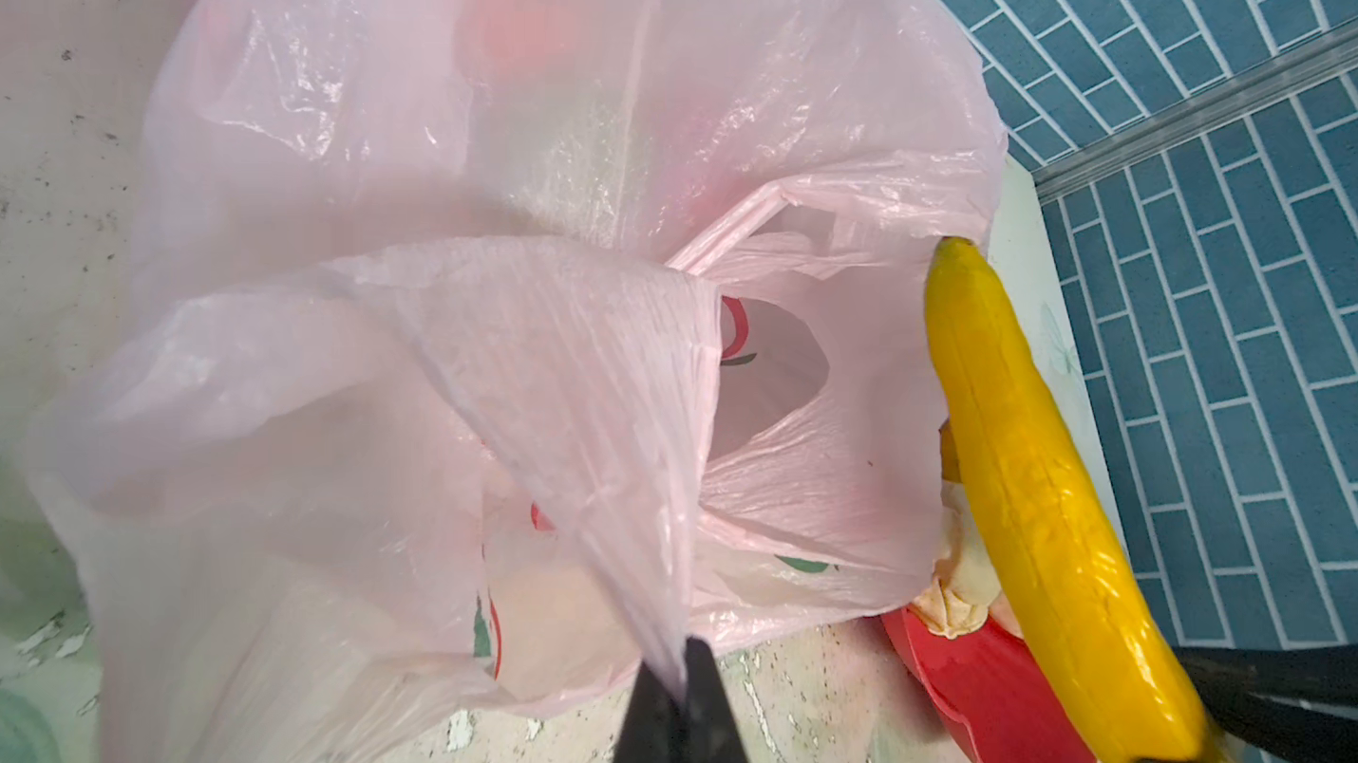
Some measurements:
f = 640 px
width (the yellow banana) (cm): 3.0
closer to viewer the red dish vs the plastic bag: plastic bag
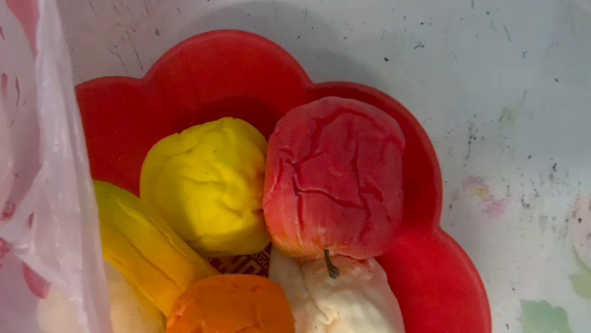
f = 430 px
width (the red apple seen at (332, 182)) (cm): 5.8
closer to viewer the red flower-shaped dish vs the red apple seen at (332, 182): red apple
